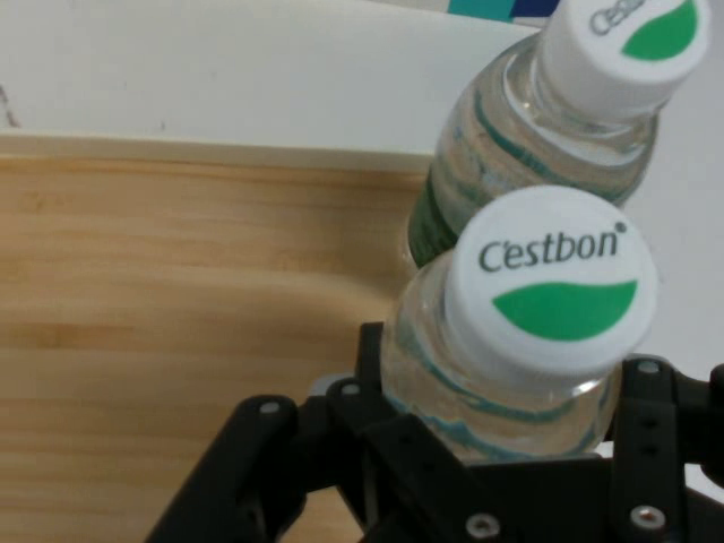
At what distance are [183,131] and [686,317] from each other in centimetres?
25.5

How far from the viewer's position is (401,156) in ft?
1.064

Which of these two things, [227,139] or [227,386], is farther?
[227,139]

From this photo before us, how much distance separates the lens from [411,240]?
11.70 inches

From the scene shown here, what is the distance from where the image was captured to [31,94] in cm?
33.5

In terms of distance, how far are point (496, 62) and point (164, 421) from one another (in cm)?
20.3

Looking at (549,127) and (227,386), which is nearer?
(549,127)

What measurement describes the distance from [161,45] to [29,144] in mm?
80

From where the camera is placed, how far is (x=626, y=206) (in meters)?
0.334

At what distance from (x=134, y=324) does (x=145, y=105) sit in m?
0.109

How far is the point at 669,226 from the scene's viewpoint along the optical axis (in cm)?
33.5

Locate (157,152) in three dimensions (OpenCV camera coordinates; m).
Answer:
(-0.096, -0.056, 0.322)

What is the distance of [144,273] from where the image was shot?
0.313 metres

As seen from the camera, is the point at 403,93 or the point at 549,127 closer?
the point at 549,127

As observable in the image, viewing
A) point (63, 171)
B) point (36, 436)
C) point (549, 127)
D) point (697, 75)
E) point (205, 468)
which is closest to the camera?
point (205, 468)

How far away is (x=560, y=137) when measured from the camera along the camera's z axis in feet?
0.542

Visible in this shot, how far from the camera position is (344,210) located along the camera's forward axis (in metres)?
0.326

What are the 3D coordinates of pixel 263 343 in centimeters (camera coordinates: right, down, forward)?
(-4.5, 3.3, 30.7)

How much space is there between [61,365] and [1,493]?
5.6 cm

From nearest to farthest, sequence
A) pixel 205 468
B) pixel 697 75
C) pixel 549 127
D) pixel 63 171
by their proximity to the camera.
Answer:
pixel 205 468 → pixel 549 127 → pixel 63 171 → pixel 697 75

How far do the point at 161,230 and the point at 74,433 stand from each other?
0.096 meters

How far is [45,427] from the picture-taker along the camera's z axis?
292mm

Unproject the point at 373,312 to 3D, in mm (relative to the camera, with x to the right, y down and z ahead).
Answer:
(5, 19, 313)
